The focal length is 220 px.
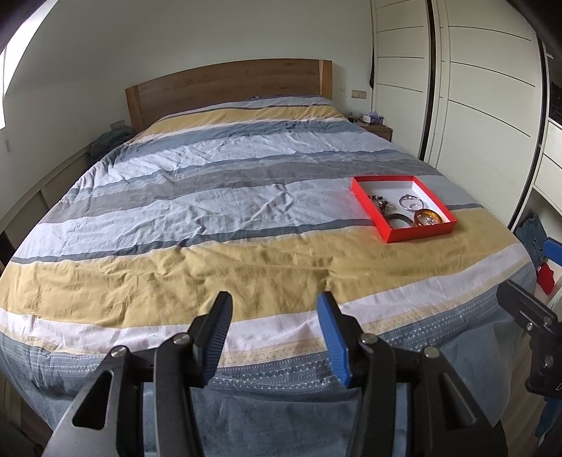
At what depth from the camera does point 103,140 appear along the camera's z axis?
4.518 ft

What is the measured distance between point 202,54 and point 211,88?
361mm

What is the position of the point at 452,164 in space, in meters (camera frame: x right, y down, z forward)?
(1.183, -0.453, 1.143)

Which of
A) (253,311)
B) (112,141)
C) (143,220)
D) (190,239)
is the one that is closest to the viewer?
(253,311)

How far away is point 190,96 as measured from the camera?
1538 millimetres

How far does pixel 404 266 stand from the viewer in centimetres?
34.1

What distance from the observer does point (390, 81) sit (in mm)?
1514

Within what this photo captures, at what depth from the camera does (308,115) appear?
1.43 m

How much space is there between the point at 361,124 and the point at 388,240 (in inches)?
68.30

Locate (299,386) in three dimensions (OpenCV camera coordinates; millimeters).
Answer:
(22, 177, 202)

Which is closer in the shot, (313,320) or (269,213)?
(313,320)

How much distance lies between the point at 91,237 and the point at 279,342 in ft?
1.76

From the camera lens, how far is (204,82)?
1.50 m

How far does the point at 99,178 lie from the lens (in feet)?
2.50

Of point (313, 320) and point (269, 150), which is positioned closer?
point (313, 320)

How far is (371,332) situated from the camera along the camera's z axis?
0.25 meters

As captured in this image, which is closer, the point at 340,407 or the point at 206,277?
the point at 340,407

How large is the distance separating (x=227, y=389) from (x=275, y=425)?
0.226 feet

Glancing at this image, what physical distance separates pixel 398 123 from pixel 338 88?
657 mm

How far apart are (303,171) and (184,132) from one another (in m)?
1.00

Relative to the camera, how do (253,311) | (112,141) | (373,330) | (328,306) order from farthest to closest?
(112,141) > (253,311) > (373,330) > (328,306)

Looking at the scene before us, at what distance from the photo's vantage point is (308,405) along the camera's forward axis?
18.2 cm

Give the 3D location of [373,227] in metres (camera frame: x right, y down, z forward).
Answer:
(0.192, -0.002, 0.433)
